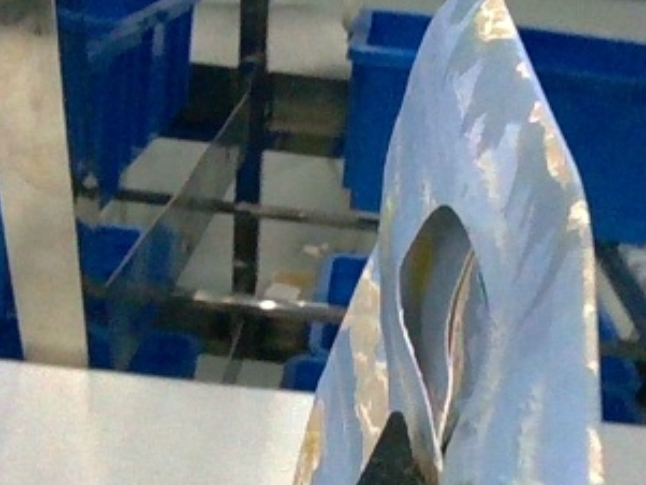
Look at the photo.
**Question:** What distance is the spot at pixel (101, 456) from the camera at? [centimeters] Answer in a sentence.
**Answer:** The camera is separated from the spot at pixel (101, 456) by 44 centimeters.

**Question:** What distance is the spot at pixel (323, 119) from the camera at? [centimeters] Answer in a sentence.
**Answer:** The camera is separated from the spot at pixel (323, 119) by 117 centimeters.

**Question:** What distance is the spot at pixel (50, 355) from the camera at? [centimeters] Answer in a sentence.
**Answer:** The camera is separated from the spot at pixel (50, 355) by 49 centimeters.

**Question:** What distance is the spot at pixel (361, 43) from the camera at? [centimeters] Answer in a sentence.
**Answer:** The camera is separated from the spot at pixel (361, 43) by 85 centimeters.

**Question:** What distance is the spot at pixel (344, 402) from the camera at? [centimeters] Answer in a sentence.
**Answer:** The camera is separated from the spot at pixel (344, 402) by 14 centimeters.

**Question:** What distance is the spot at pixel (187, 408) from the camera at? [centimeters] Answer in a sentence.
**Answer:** The camera is separated from the spot at pixel (187, 408) by 47 centimeters.

